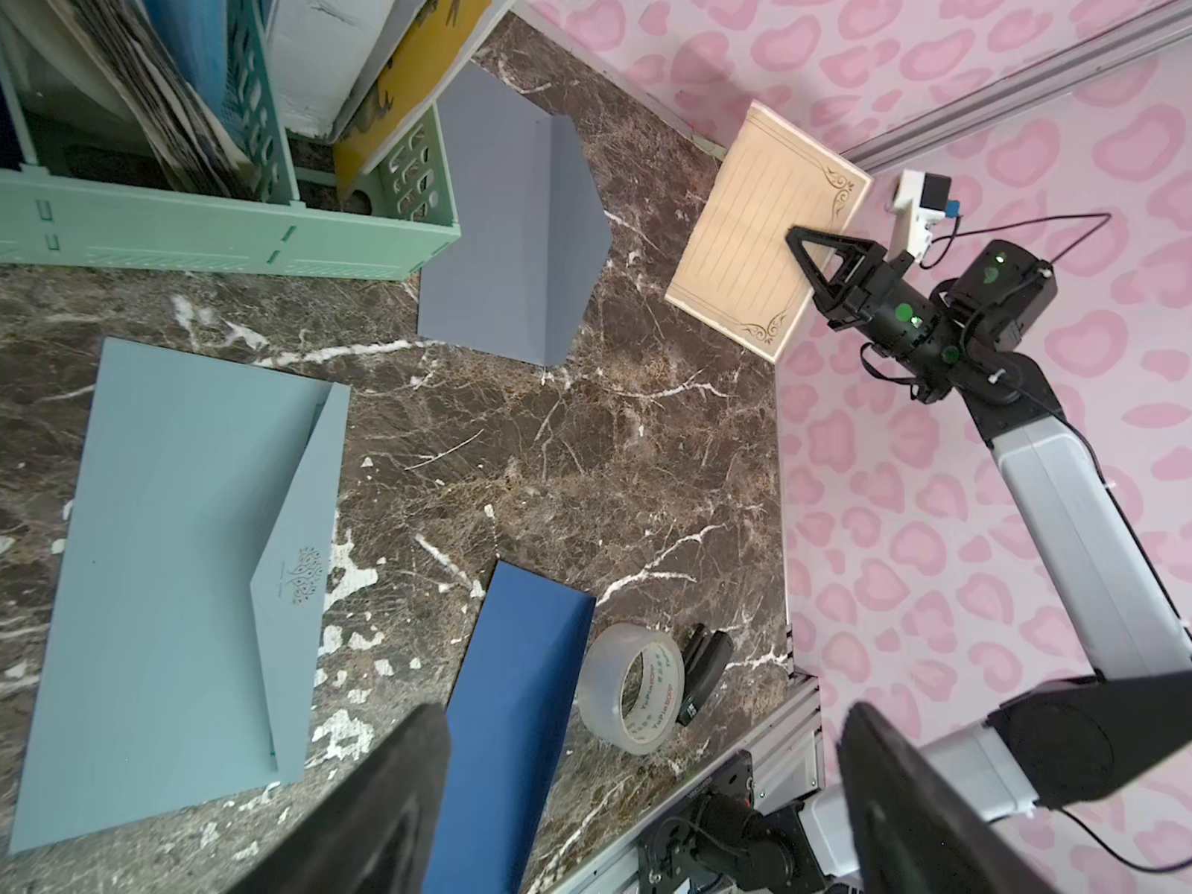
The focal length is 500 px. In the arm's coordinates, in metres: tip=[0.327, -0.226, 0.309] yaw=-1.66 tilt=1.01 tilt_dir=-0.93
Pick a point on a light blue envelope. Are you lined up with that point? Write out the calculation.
Light blue envelope: pixel (182, 644)
Going straight down, the gripper lands at: (252, 589)
Gap right in the image ≈ -0.027 m
Gap up in the image ≈ -0.023 m
Image right, in the arm's axes = (cos(yaw), sin(yaw)) = (cos(-1.66), sin(-1.66)) = (-0.089, -0.996)
Image up, in the arm's axes = (-sin(yaw), cos(yaw)) = (0.996, -0.089)
Move = gap right × image right + gap up × image up = -0.027 × (-0.089, -0.996) + (-0.023) × (0.996, -0.089) = (-0.021, 0.029) m
Goal = tip + move = (0.327, -0.226) + (-0.021, 0.029) = (0.306, -0.197) m
Length of the move = √((-0.021)² + 0.029²) = 0.036 m
Lined up (within 0.02 m)? 0.036 ≥ 0.02, so no
